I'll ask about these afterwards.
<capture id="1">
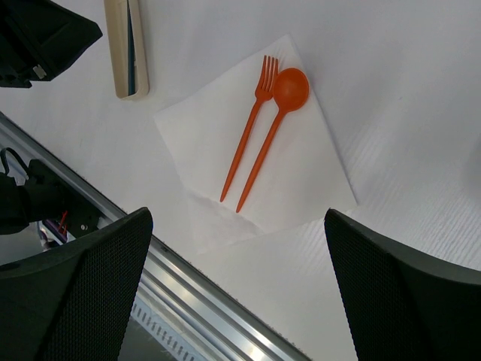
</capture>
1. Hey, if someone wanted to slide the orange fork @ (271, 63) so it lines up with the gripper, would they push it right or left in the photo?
Left
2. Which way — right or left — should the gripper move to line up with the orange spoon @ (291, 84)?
Right
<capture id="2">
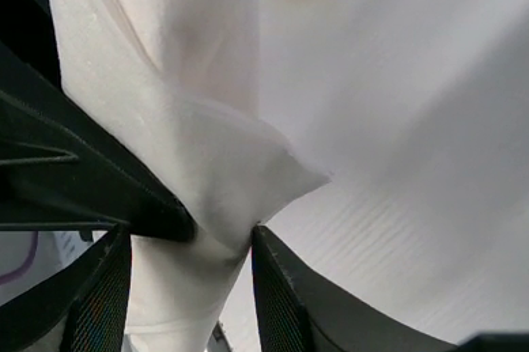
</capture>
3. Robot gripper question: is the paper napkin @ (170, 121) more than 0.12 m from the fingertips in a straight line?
No
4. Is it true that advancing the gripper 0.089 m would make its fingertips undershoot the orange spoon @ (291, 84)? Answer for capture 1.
Yes
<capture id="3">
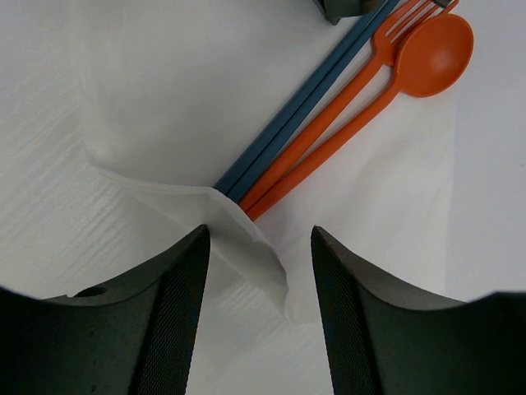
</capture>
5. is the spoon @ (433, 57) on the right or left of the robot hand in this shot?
Right
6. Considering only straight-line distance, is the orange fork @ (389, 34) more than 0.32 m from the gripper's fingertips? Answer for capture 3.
No
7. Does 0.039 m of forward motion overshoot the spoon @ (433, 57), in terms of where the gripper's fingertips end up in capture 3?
No
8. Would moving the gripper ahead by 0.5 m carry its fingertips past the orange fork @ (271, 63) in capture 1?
Yes
